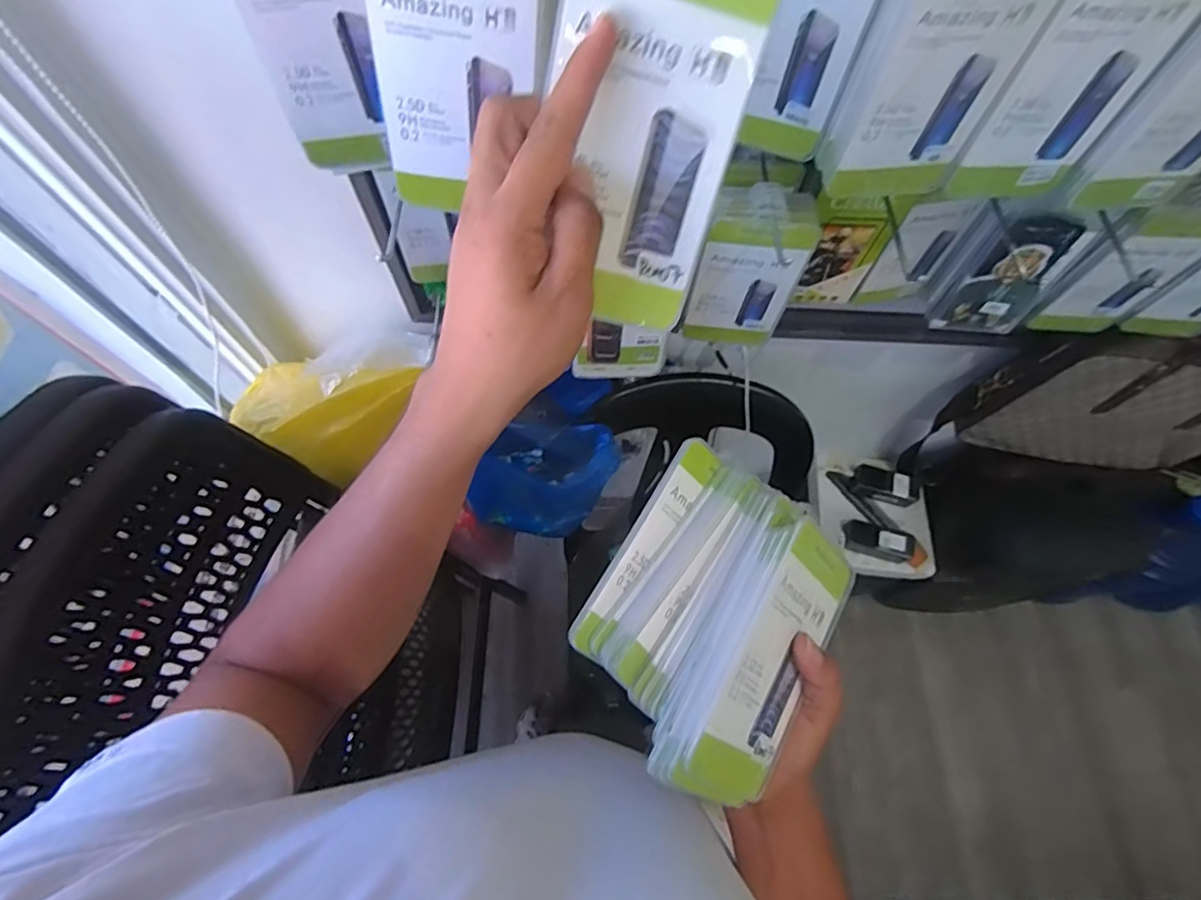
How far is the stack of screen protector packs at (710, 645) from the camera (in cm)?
36.7
